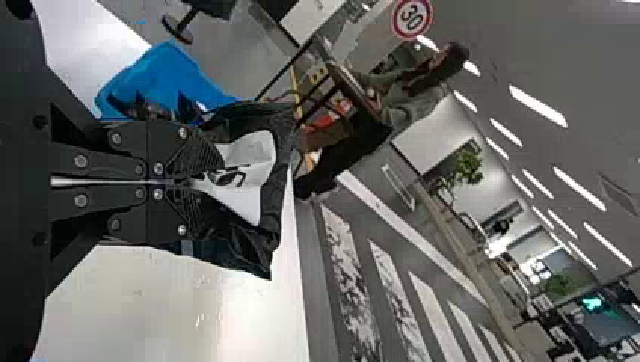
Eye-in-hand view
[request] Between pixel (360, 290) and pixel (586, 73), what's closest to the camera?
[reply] pixel (360, 290)
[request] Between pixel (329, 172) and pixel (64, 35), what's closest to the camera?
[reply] pixel (64, 35)
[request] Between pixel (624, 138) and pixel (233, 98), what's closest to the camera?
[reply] pixel (233, 98)
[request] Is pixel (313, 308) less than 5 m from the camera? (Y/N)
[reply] Y
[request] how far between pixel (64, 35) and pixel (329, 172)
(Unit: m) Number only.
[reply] 1.87
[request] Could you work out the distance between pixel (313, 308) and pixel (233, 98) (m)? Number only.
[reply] 1.52
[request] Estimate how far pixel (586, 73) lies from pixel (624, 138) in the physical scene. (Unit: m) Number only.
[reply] 0.93
